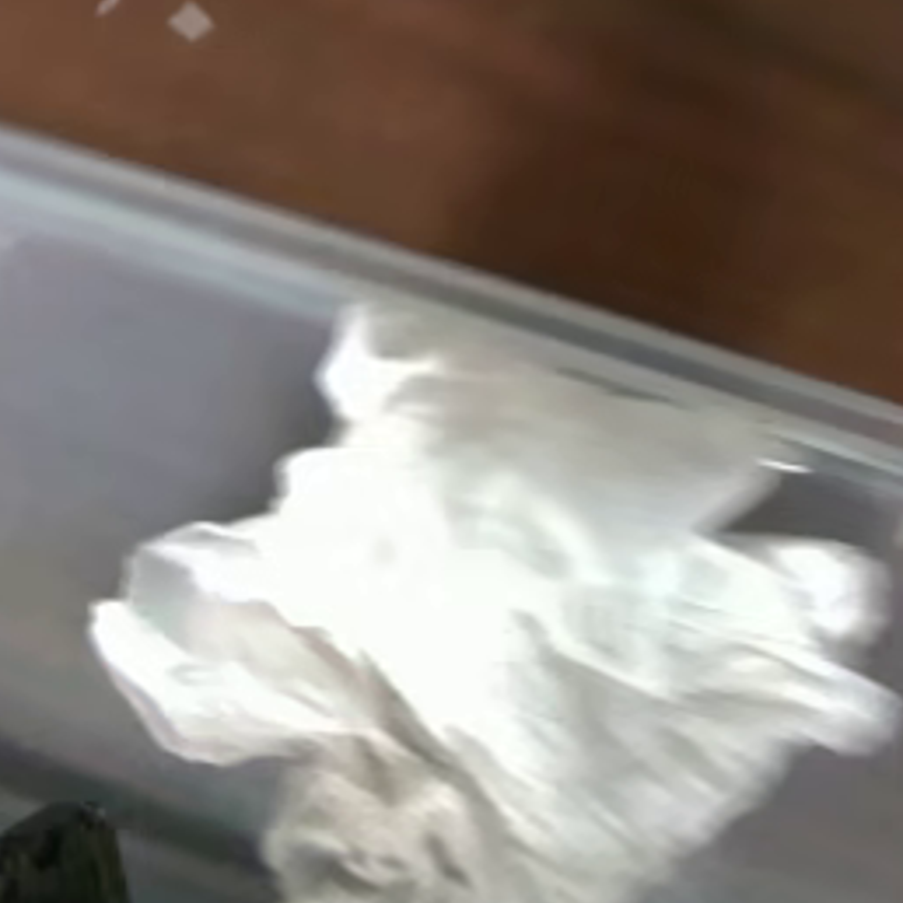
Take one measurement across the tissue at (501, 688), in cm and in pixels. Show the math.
Real size: about 10.2 cm
Opposite edges: (333, 443), (641, 893)
Apparent size = sqrt((641 - 333)^2 + (893 - 443)^2) = 545 px
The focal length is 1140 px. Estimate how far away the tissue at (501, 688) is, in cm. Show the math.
Distance from the camera = focal length * real size / apparent size = 1140 * 10.2 / 545 = 21.3 cm
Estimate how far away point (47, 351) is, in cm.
23.3
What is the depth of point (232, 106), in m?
0.235
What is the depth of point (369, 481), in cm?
20.3
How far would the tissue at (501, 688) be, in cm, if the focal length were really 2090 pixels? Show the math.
Distance from the camera = focal length * real size / apparent size = 2090 * 10.2 / 545 = 39.1 cm
